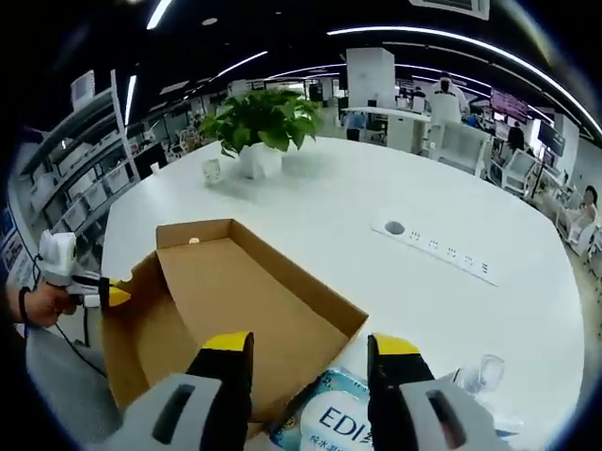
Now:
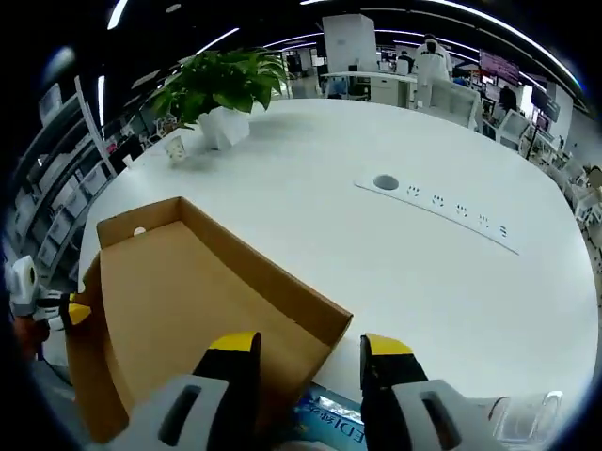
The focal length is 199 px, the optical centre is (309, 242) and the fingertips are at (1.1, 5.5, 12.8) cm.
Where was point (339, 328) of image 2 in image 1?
[358, 324]
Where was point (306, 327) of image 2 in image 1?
[333, 323]
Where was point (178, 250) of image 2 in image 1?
[230, 263]
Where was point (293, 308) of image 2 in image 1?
[324, 309]
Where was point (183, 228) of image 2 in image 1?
[233, 245]
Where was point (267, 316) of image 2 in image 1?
[305, 314]
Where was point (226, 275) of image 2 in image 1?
[273, 287]
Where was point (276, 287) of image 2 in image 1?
[313, 294]
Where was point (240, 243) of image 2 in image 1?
[288, 264]
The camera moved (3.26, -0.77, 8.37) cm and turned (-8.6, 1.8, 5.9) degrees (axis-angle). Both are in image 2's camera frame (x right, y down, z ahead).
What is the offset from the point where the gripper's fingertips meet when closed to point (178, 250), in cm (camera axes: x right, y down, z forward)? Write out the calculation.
In image 1: (230, 263)
Lens distortion: too large to triangulate
Depth: about 21.1 cm
Right of the camera: about -16.6 cm
Down from the camera: about 1.0 cm
Offset = (right, down, depth) - fingertips = (-16.6, 1.0, 21.1) - (1.1, 5.5, 12.8) = (-17.7, -4.5, 8.3) cm
Would closing now pinch that exact spot? no
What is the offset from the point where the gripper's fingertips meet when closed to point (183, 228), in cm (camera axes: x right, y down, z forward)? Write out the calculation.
In image 1: (233, 245)
Lens distortion: too large to triangulate
Depth: about 25.6 cm
Right of the camera: about -19.0 cm
Down from the camera: about -2.1 cm
Offset = (right, down, depth) - fingertips = (-19.0, -2.1, 25.6) - (1.1, 5.5, 12.8) = (-20.1, -7.6, 12.8) cm
Would closing now pinch that exact spot? no
